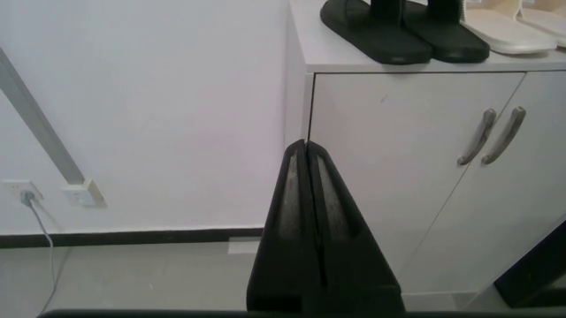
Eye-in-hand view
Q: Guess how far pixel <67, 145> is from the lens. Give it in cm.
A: Approximately 60.3 centimetres.
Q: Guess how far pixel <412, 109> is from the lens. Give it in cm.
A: Approximately 30.6 centimetres.
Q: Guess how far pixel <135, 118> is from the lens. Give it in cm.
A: Approximately 57.1 centimetres.
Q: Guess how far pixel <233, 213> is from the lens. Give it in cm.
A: Approximately 77.7 centimetres.
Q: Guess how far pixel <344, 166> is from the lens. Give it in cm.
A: Approximately 35.2 centimetres.
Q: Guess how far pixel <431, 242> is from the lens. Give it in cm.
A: Approximately 49.3 centimetres.
